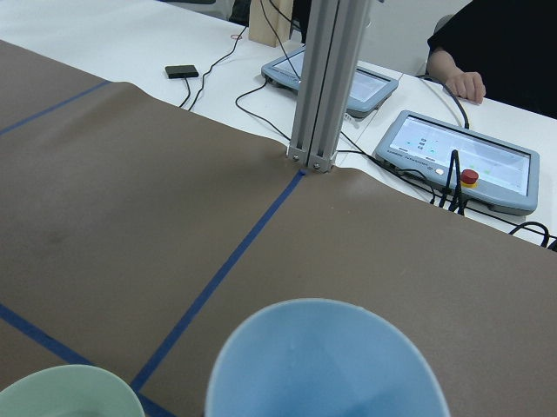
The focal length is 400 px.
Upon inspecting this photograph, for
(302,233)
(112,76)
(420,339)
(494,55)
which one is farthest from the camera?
(494,55)

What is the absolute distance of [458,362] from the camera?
0.384 m

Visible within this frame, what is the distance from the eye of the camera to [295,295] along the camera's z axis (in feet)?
1.371

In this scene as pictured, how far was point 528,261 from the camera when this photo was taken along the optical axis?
0.496 metres

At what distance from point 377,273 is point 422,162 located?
0.384 meters

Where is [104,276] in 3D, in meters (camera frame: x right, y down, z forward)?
(-0.176, 0.071, 0.407)

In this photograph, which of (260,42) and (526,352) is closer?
(526,352)

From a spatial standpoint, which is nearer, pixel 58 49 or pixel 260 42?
pixel 58 49

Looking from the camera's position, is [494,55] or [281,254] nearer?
[281,254]

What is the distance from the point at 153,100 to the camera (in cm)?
67.2

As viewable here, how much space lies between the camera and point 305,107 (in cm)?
52.6

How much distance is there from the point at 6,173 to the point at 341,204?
1.399 feet

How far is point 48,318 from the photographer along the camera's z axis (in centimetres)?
36.7

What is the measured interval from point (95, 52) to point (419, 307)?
0.986m

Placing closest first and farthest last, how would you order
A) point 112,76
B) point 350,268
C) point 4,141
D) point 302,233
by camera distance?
point 350,268, point 302,233, point 4,141, point 112,76

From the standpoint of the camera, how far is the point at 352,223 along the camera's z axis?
508 millimetres

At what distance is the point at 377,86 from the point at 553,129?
17.79 inches

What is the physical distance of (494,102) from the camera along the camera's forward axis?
3.487ft

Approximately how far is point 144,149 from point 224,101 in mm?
382

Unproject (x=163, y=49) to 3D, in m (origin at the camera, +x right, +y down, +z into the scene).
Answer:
(-0.308, -0.420, 1.070)

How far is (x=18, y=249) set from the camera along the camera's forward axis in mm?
418

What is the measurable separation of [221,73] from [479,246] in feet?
2.454

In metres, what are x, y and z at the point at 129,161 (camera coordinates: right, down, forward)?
(-0.204, -0.063, 0.547)
